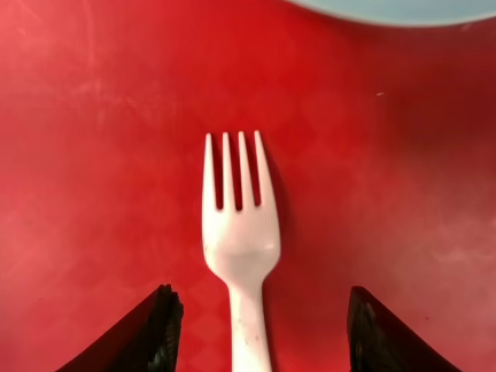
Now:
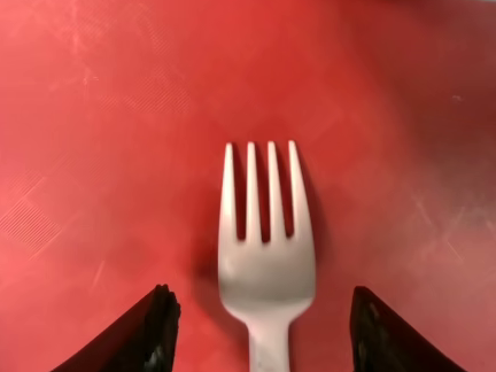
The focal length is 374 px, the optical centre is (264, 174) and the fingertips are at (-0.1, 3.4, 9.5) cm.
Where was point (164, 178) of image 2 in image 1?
[159, 163]
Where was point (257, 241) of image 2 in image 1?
[232, 210]
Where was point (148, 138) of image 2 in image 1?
[146, 131]
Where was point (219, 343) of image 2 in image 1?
[205, 305]
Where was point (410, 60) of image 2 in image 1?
[342, 69]
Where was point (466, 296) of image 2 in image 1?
[406, 259]
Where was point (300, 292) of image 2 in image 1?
[269, 252]
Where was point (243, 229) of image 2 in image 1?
[221, 200]
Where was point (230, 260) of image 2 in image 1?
[212, 227]
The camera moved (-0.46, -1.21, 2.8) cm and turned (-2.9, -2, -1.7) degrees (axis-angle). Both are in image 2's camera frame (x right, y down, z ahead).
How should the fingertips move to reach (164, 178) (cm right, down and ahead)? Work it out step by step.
In image 1: (159, 163)
Lens distortion: small
With the camera's turn undone = (159, 163) rotated by (2.9, 2, 1.7) degrees = (173, 141)
Parallax in y = 141 - 178 = -37 px
Pixels from centre = 141 - 174 = -33 px
Depth = (focal length * move down - pixels from centre * move ahead) / parallax = (374 * (-1.21) - (-33) * 2.8) / (-37) = (-452.54 - (-92.4)) / (-37) = -360.14 / (-37) = 9.7 cm
Right of the camera = (x - centre x) * depth / focal length = (164 - 264) * 9.7 / 374 = -2.6 cm
Down from the camera = (y - centre y) * depth / focal length = (178 - 174) * 9.7 / 374 = 0.1 cm
From the fingertips = (right, down, depth) - fingertips = (-2.6, 0.1, 9.7) - (-0.1, 3.4, 9.5) = (-2.5, -3.3, 0.2) cm
Is that point where the fingertips would close? no
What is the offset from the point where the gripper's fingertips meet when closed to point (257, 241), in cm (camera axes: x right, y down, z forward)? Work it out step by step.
In image 1: (232, 210)
Lens distortion: small
With the camera's turn undone = (232, 210) rotated by (2.9, 2, 1.7) degrees = (244, 190)
Parallax in y = 190 - 241 = -51 px
Pixels from centre = 190 - 174 = 16 px
Depth = (focal length * move down - pixels from centre * move ahead) / parallax = (374 * (-1.21) - 16 * 2.8) / (-51) = (-452.54 - 44.8) / (-51) = -497.34 / (-51) = 9.8 cm
Right of the camera = (x - centre x) * depth / focal length = (257 - 264) * 9.8 / 374 = -0.2 cm
Down from the camera = (y - centre y) * depth / focal length = (241 - 174) * 9.8 / 374 = 1.8 cm
From the fingertips = (right, down, depth) - fingertips = (-0.2, 1.8, 9.8) - (-0.1, 3.4, 9.5) = (-0.1, -1.6, 0.3) cm
Is that point where the fingertips would close? maybe
